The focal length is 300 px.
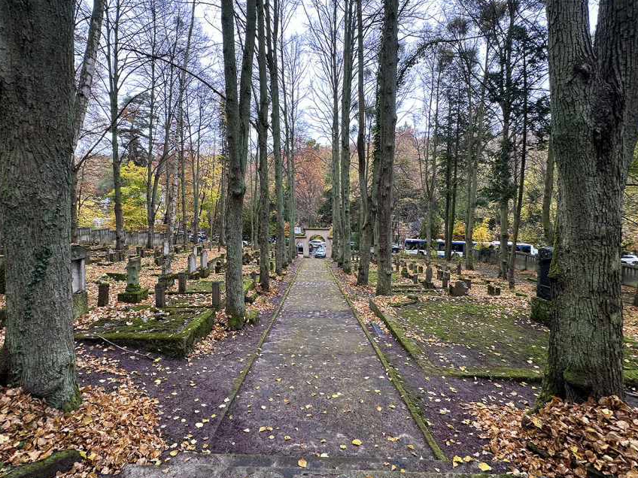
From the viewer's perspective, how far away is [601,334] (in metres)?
3.03

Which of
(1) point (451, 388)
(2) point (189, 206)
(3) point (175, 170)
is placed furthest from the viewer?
(2) point (189, 206)

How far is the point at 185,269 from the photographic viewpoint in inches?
514

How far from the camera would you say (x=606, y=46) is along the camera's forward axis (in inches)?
115

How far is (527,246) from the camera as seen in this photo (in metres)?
30.9

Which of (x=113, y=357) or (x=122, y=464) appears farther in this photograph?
(x=113, y=357)

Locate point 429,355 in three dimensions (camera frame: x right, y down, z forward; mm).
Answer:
(1949, 2043, 5564)

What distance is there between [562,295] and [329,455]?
9.23ft

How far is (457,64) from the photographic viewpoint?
16054mm

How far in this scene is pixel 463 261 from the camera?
25568 mm

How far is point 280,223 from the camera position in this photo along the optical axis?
13.9 metres

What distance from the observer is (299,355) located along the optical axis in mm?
5505

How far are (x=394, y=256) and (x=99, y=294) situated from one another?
21.3 metres

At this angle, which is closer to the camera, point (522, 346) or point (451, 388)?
point (451, 388)

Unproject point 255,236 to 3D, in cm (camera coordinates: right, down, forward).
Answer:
(-621, -39, 2872)

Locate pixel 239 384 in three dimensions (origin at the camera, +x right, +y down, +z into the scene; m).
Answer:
(-1.14, 2.04, 4.35)

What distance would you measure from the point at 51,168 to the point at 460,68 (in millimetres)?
18219

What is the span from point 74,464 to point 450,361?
16.7 feet

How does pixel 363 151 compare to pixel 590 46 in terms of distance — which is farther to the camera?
pixel 363 151

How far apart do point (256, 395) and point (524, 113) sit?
1396cm

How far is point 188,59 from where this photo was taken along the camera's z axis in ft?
52.5

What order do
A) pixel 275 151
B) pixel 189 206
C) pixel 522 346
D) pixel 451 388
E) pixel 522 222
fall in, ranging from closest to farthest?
pixel 451 388, pixel 522 346, pixel 275 151, pixel 522 222, pixel 189 206

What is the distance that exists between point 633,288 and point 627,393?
46.7 feet
